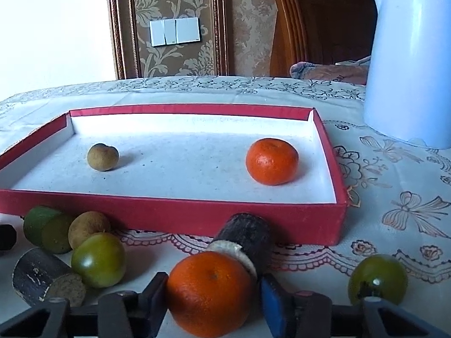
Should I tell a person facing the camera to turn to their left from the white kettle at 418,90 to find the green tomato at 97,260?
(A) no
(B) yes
(A)
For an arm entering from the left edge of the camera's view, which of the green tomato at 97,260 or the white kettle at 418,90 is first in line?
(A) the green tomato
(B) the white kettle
(A)
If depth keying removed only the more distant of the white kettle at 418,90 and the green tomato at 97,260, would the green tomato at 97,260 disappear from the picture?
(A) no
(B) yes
(A)
